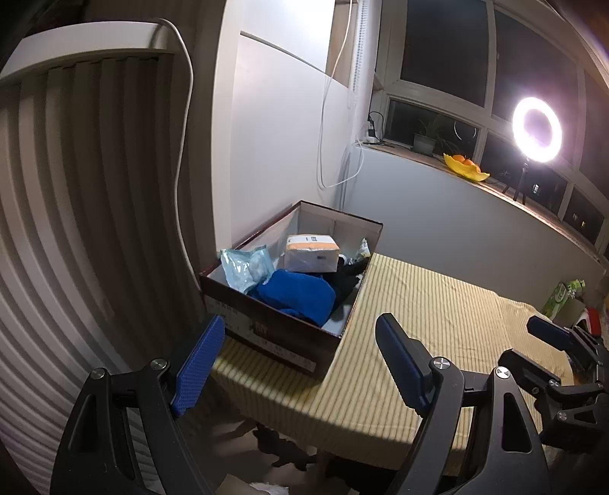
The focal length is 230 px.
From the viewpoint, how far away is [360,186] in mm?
808

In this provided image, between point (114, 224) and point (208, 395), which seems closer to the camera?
point (114, 224)

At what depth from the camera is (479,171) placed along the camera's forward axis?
24.40 inches

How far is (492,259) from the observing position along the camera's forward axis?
0.680 m

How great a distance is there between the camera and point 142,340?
0.345 meters

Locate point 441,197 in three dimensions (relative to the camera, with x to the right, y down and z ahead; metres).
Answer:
(0.489, -0.196, 0.691)

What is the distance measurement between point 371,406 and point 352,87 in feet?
2.748

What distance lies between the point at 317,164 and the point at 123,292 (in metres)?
0.498

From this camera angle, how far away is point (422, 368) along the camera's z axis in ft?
0.224

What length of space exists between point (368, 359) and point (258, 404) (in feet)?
0.544

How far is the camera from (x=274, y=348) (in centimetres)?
26.9

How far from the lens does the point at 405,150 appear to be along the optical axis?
96.5 centimetres

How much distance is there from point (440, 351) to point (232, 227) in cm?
37.5

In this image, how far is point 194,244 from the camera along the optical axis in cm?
30.0

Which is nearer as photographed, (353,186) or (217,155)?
(217,155)

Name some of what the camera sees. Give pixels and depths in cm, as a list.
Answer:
- brown box (282, 335): 24.8 cm
- striped table (430, 316): 36.9 cm
- blue cloth (295, 295): 30.4 cm

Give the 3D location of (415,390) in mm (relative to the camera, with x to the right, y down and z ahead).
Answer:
(40, 47, 64)
